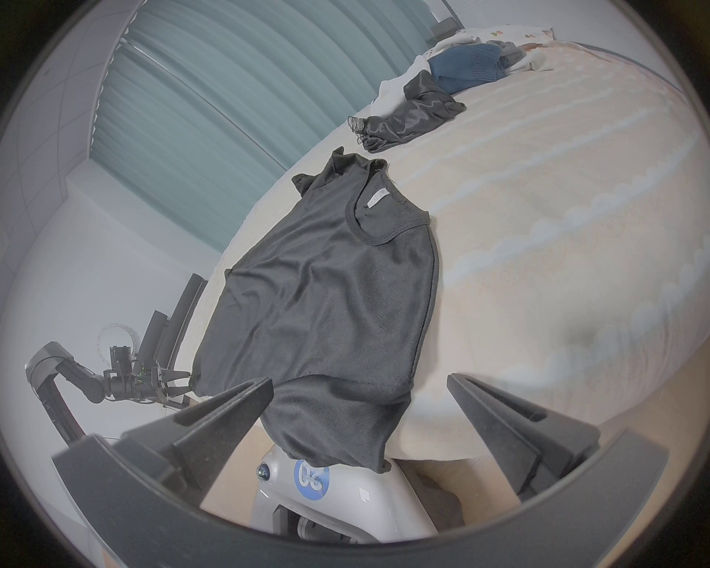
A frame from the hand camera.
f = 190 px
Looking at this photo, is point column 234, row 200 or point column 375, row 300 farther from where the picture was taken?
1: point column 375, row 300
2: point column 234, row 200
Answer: 2: point column 234, row 200
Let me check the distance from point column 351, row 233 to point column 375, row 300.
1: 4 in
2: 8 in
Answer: 1: 4 in
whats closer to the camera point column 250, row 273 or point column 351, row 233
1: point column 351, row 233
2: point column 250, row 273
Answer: 1: point column 351, row 233
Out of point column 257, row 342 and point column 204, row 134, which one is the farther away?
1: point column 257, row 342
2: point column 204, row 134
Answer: 2: point column 204, row 134
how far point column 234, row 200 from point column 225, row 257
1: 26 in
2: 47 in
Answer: 2: 47 in
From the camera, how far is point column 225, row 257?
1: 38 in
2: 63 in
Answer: 1: 38 in
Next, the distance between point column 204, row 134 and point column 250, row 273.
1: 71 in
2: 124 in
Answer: 1: 71 in
